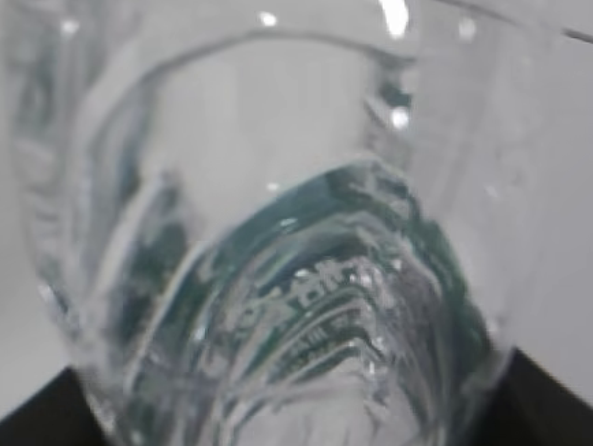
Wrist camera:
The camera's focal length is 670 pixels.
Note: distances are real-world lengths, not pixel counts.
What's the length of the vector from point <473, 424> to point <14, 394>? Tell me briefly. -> approx 11.5 in
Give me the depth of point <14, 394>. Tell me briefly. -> It's about 13.0 in away.
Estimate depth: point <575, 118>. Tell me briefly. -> The depth is 15.0 in.
